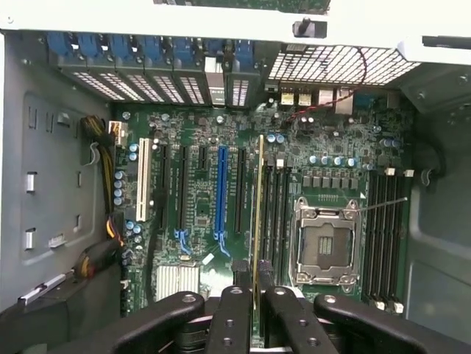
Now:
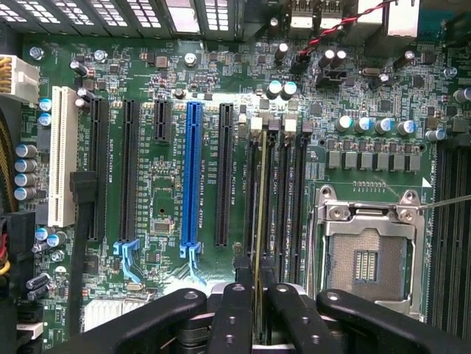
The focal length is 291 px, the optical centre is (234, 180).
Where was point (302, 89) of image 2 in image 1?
[287, 138]
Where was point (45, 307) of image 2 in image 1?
[129, 271]
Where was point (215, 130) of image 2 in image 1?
[235, 163]
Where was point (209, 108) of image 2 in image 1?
[231, 149]
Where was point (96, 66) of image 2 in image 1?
[162, 123]
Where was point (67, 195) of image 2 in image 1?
[147, 202]
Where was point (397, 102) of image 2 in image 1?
[346, 146]
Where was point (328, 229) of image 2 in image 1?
[302, 223]
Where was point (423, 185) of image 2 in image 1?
[361, 197]
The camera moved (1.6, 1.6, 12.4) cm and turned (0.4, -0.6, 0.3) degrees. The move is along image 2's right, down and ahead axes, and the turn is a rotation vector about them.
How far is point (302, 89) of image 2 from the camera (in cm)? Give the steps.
Same point in image 1: (287, 138)
Lens distortion: small
With the camera's turn undone = (287, 138) rotated by (-0.4, 0.6, -0.3) degrees = (290, 140)
Shift in y = 140 - 89 = 51 px
Pixels from centre = 140 - 180 = -40 px
Depth = (focal length * move down - pixels from centre * move ahead) / shift = (291 * 1.6 - (-40) * 12.4) / 51 = (465.6 - (-496)) / 51 = 961.6 / 51 = 18.9 cm
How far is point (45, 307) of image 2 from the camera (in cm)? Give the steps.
Same point in image 1: (129, 271)
Lens distortion: small
With the camera's turn undone = (129, 271) rotated by (-0.4, 0.6, -0.3) degrees = (133, 273)
Shift in x = 133 - 45 = 88 px
Pixels from centre = 133 - 234 = -101 px
Depth = (focal length * move right - pixels from centre * move ahead) / shift = (291 * 1.6 - (-101) * 12.4) / 88 = (465.6 - (-1252.4)) / 88 = 1718 / 88 = 19.5 cm
